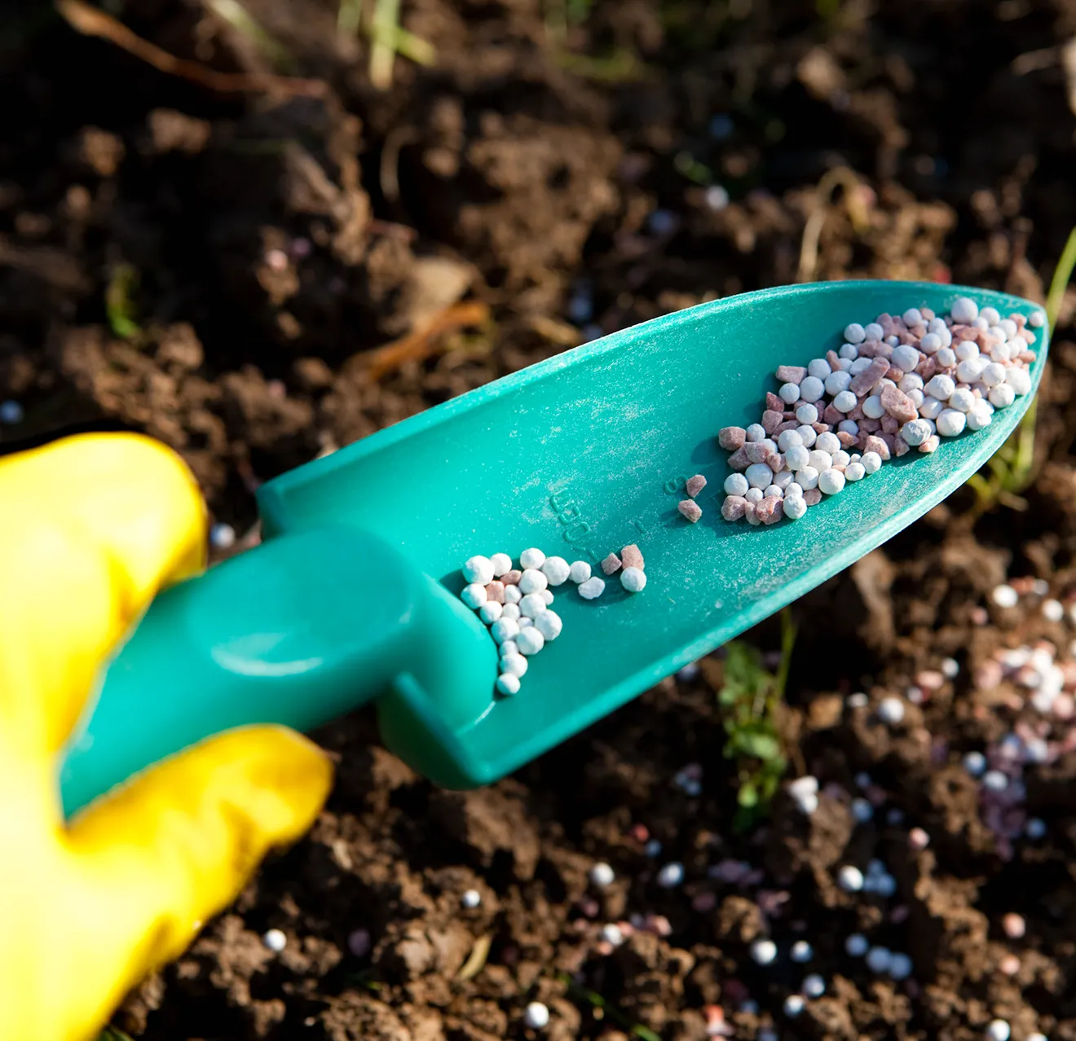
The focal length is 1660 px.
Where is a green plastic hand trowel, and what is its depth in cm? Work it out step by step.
Position in the image: (521, 493)
Edge pixels: (69, 748), (1041, 335)
Apparent size = √((1041 - 69)² + (748 - 335)²) = 1056 px
Actual size ≈ 21.3 cm
Distance = focal length × actual size / apparent size = 1660 × 21.3 / 1056 = 33.5 cm
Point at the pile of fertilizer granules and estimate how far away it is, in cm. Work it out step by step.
Position in the image: (874, 406)
Edge pixels: (680, 510), (1045, 316)
Apparent size = √((1045 - 680)² + (510 - 316)²) = 413 px
Actual size ≈ 8.8 cm
Distance = focal length × actual size / apparent size = 1660 × 8.8 / 413 = 35.4 cm
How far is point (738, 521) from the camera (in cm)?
34.7
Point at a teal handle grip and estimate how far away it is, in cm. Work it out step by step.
Position in the image: (280, 653)
Edge pixels: (70, 743), (457, 601)
Apparent size = √((457 - 70)² + (743 - 601)²) = 412 px
Actual size ≈ 7.6 cm
Distance = focal length × actual size / apparent size = 1660 × 7.6 / 412 = 30.6 cm
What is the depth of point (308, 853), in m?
0.356
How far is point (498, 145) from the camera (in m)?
0.441
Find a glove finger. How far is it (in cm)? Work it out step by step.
Position in the image: (188, 845)
Edge pixels: (81, 988), (298, 735)
Apparent size = √((298 - 81)² + (988 - 735)²) = 333 px
Actual size ≈ 6.3 cm
Distance = focal length × actual size / apparent size = 1660 × 6.3 / 333 = 31.4 cm
